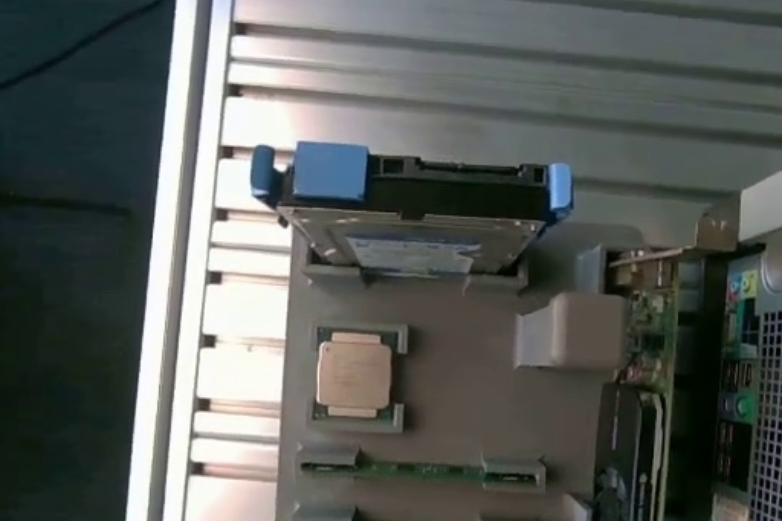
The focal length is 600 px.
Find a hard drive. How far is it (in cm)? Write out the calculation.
Position in the image: (410, 222)
Edge pixels: (259, 199), (548, 226)
Span in pixels = sqrt((548 - 259)^2 + (226 - 199)^2) = 290 px
Physical span ≈ 11.0 cm
Distance = focal length * physical span / span in pixels = 600 * 11.0 / 290 = 22.8 cm
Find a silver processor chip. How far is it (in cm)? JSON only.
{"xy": [355, 373], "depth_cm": 35.4}
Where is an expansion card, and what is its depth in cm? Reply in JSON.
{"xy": [633, 428], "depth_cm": 30.2}
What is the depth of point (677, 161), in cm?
38.4
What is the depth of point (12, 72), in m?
1.246
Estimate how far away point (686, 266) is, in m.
0.380
